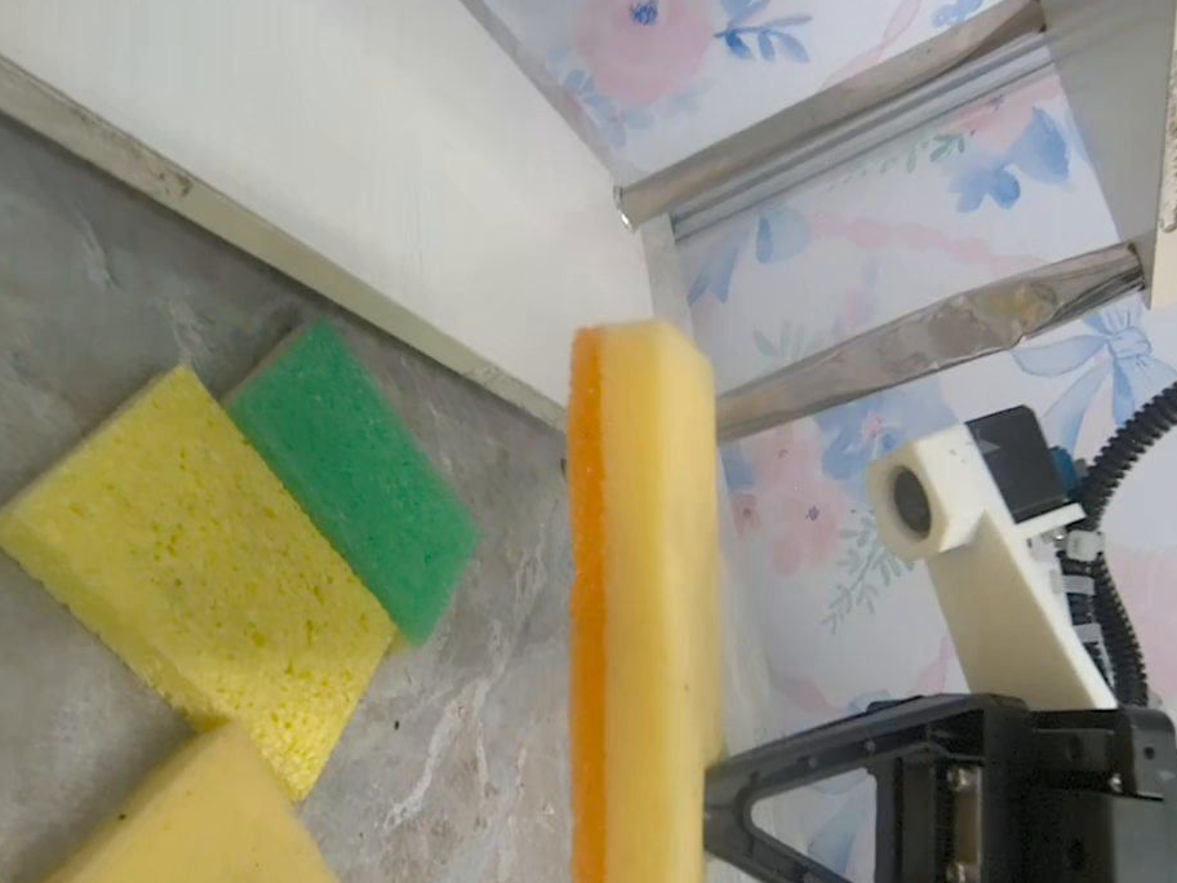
Prompt: Suppose a light puff of air blows the coarse yellow foam sponge at pixel [643, 381] slightly toward the camera's left. Do the coarse yellow foam sponge at pixel [643, 381] and the green sponge at pixel [316, 420] end up further apart or closer together?
Response: Closer together.

Prompt: To start with the rightmost of the two items in the image, which should the arm pick up, the green sponge at pixel [316, 420] or the coarse yellow foam sponge at pixel [643, 381]?
Response: The coarse yellow foam sponge.

Prompt: Would the pale yellow sponge at pixel [161, 532] need a longer hook than the coarse yellow foam sponge at pixel [643, 381] to pull it in to the camera?
Response: Yes.

Prompt: If a sensor reports each object's distance from the lens in meters, which reading would be lower, the green sponge at pixel [316, 420] or the coarse yellow foam sponge at pixel [643, 381]?
Response: The coarse yellow foam sponge.

Prompt: To centre the pale yellow sponge at pixel [161, 532] in the shot, which way should the camera pan, right or left?
Response: Left.

